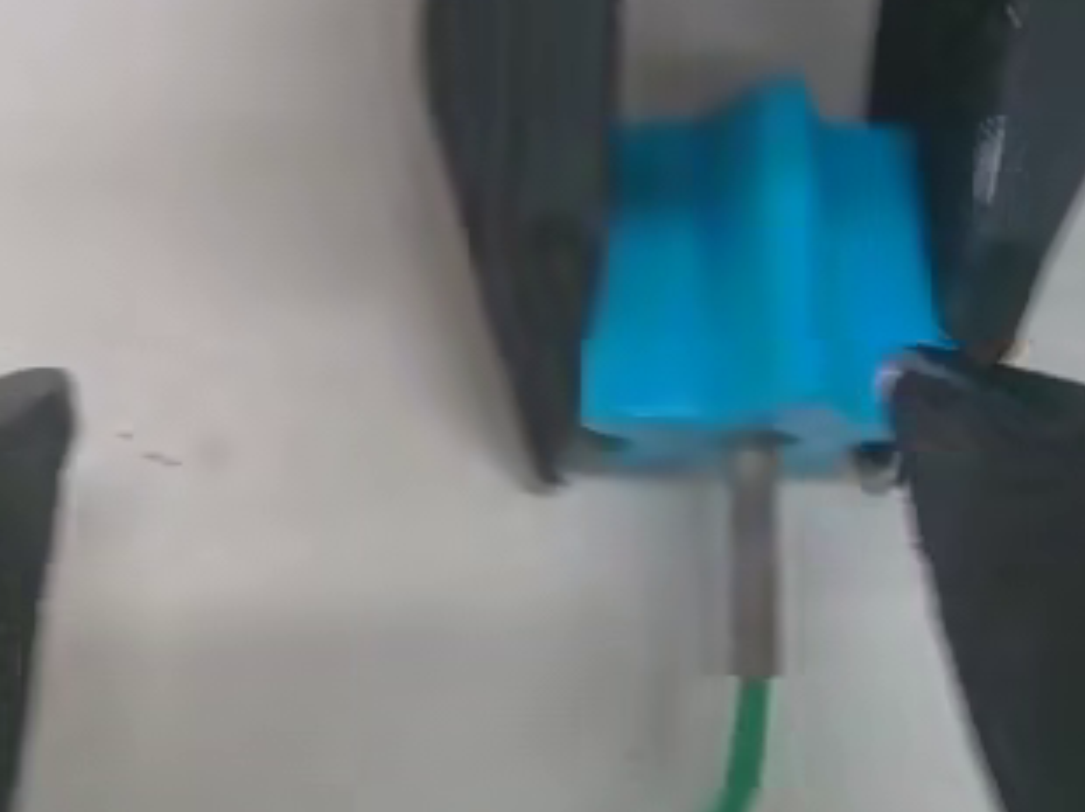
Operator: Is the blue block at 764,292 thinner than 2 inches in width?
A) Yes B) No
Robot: A
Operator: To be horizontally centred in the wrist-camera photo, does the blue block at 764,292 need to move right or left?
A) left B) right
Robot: A
